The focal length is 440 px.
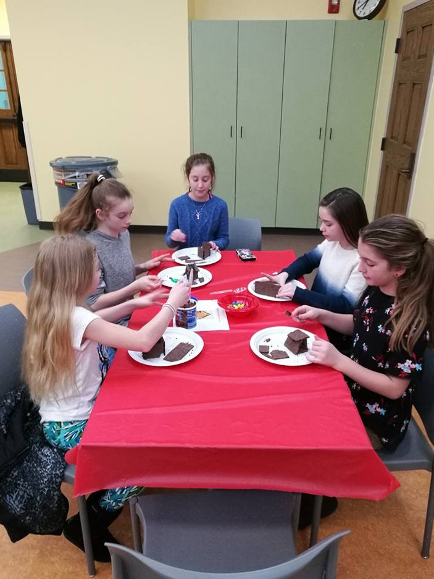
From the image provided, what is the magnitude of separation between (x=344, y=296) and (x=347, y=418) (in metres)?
0.73

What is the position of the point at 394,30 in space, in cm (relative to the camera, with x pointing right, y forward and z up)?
(169, 420, 247)

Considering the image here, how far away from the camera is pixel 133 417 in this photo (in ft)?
3.94

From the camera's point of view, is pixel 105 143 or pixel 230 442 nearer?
pixel 230 442

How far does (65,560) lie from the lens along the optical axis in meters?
1.65

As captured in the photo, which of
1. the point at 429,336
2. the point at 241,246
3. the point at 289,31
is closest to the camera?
the point at 429,336

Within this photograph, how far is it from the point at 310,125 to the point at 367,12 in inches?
47.0

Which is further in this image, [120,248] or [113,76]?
[113,76]

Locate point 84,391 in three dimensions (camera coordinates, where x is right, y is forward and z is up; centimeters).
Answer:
(-45, 151, -35)

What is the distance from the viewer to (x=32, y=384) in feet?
4.63

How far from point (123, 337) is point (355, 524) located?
1231 millimetres

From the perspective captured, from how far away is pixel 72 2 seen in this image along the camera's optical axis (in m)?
4.49

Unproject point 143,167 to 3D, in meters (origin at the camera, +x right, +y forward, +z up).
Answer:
(-0.85, 5.09, 1.41)

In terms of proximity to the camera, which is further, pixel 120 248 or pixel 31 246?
pixel 31 246

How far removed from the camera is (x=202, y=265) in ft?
7.35

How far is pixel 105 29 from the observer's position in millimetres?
4570

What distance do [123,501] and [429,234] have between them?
2821mm

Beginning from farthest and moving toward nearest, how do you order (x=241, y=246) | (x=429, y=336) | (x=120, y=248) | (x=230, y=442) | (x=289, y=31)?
1. (x=289, y=31)
2. (x=241, y=246)
3. (x=120, y=248)
4. (x=429, y=336)
5. (x=230, y=442)

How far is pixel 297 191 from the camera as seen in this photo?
16.6 ft

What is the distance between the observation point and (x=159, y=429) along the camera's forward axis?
1157 mm

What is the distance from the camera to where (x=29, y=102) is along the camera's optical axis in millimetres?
4918

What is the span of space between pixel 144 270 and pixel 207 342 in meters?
0.85

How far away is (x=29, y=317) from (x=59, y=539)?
939 millimetres
